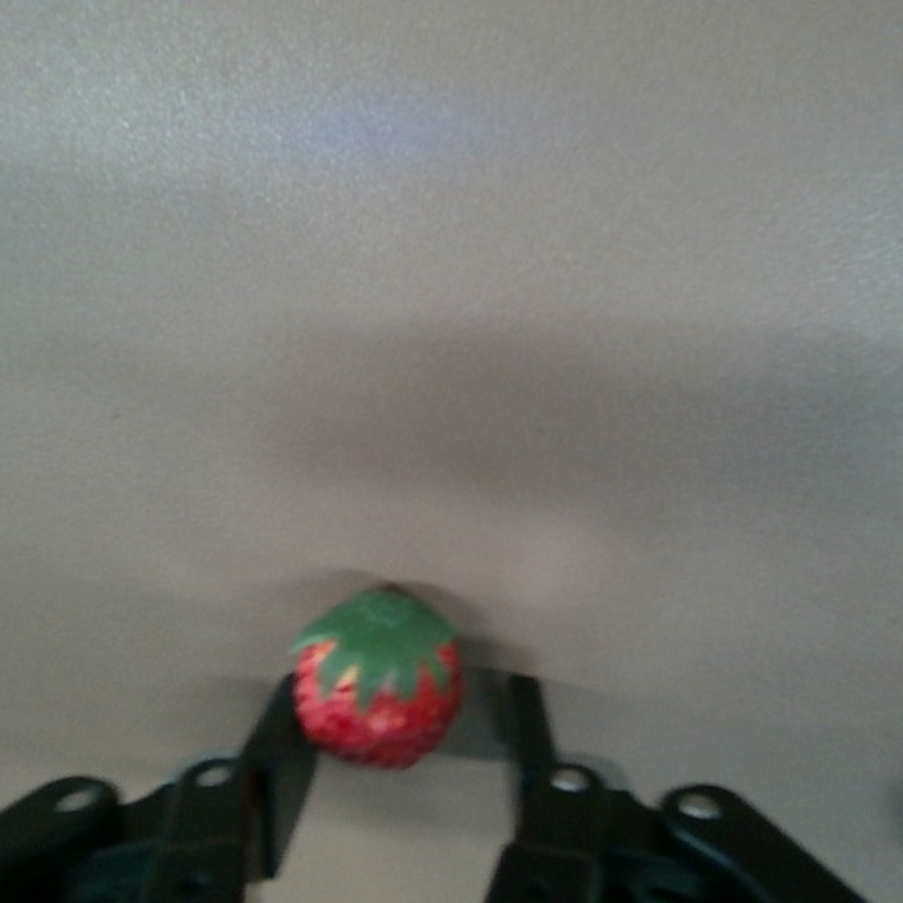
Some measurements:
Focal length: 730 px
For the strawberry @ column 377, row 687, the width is 3.0 cm.
